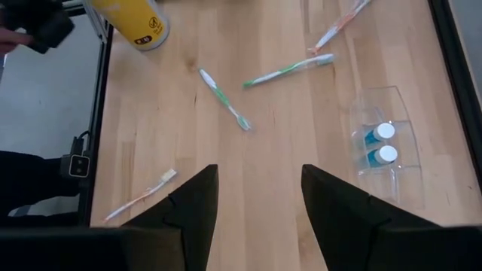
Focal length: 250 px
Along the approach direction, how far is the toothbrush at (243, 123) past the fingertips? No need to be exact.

0.36 m

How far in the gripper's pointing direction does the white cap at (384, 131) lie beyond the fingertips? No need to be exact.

0.23 m

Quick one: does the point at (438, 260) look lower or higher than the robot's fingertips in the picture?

Lower

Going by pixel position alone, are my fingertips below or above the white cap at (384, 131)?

Below

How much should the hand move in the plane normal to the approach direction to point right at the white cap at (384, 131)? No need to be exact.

Right: 0.19 m, then down: 0.06 m

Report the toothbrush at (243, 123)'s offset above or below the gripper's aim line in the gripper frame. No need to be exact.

Down: 0.09 m

